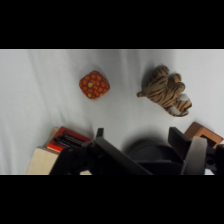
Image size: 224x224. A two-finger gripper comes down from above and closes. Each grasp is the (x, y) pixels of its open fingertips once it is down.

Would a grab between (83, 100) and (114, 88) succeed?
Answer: No

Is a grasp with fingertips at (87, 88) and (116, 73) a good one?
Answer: No

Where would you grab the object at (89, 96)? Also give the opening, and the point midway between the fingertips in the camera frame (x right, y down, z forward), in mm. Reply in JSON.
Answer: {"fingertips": [[80, 95], [109, 75]], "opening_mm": 86, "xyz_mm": [-44, -69, 297]}

